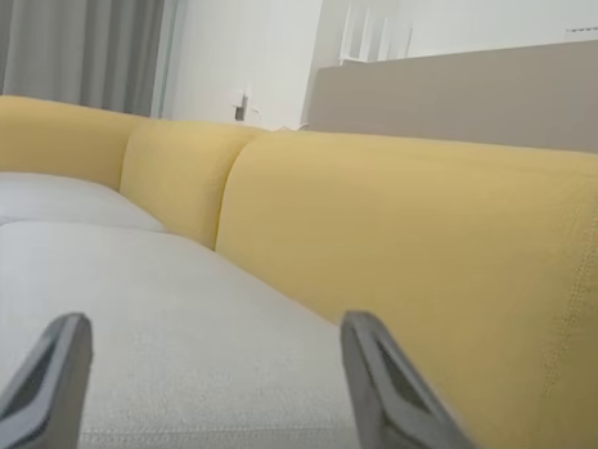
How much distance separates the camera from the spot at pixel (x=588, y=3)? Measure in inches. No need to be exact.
60
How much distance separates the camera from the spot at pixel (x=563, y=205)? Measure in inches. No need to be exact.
32
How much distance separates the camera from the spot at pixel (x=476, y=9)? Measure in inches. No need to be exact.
72
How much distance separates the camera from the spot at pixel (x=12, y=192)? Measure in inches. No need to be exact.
75
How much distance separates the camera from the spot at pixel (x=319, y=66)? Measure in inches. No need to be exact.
80
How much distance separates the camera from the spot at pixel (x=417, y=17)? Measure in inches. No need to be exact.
80
